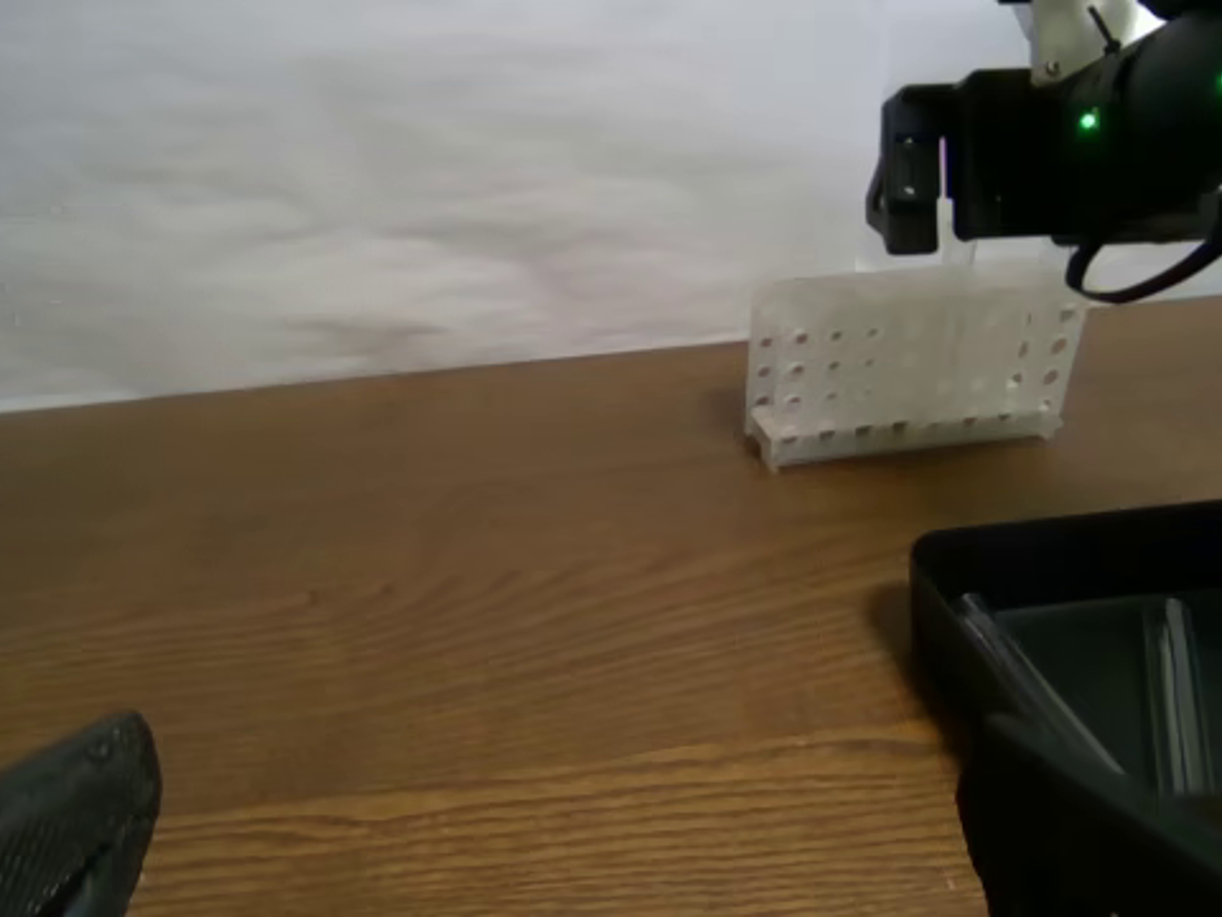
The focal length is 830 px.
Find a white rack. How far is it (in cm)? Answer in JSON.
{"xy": [915, 378], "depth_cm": 45.8}
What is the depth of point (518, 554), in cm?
42.2
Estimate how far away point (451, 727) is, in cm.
32.6
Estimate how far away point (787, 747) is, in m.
0.31
